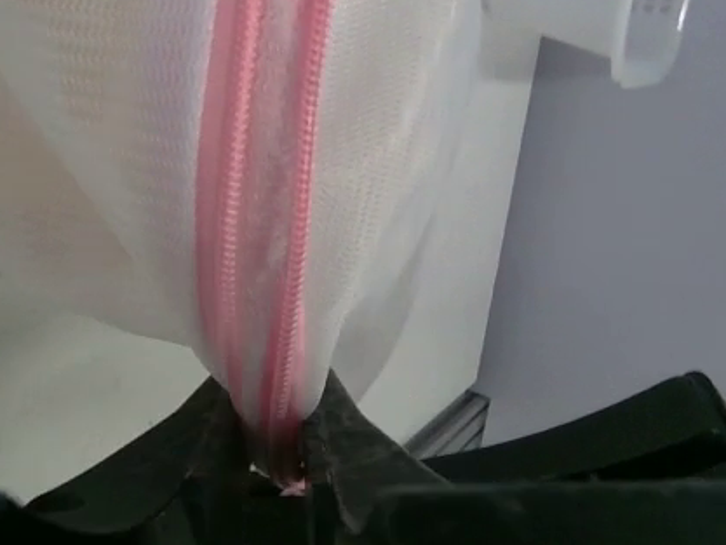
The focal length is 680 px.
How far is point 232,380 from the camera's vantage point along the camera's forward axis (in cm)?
11.4

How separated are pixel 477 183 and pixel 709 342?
0.29 metres

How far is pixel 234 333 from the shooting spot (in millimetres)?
110

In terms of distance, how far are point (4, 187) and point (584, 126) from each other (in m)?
0.63

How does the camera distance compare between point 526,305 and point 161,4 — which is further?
point 526,305

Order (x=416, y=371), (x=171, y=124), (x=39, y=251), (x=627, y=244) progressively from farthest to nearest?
(x=627, y=244), (x=416, y=371), (x=39, y=251), (x=171, y=124)

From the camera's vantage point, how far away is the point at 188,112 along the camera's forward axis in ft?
0.32

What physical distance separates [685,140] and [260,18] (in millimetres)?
636

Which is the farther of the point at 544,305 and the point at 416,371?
the point at 544,305

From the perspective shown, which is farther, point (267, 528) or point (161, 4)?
point (267, 528)

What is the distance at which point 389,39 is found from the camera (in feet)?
0.39

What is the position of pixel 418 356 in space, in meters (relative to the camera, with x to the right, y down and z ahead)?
(0.043, 0.067, 0.545)

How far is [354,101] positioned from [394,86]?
0.57 inches

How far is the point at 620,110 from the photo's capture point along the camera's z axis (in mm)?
668

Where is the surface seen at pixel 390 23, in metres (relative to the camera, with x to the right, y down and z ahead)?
(0.005, -0.043, 0.119)

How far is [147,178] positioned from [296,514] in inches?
3.92

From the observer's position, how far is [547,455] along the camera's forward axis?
9.1 centimetres

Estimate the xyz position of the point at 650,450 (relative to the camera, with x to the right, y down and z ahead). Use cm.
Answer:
(6.8, 4.3, 16.7)

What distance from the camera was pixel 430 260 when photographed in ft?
1.69

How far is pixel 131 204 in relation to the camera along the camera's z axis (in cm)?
10.7

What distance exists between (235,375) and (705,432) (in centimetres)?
11.5

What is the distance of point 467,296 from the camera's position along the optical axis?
618 millimetres

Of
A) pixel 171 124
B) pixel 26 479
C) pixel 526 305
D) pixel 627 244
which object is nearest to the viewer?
pixel 26 479
